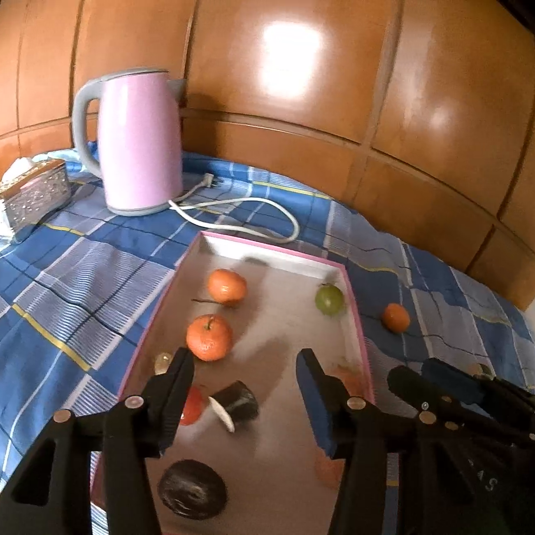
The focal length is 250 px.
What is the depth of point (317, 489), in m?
0.138
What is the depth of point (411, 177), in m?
0.400
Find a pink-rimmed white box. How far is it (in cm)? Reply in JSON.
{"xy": [265, 461], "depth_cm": 15.4}
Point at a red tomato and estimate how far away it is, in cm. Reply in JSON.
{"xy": [194, 405], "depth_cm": 16.0}
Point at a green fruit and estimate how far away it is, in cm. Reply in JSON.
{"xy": [329, 299], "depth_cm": 26.2}
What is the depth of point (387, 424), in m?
0.063
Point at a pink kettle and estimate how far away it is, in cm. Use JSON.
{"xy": [139, 147], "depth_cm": 31.4}
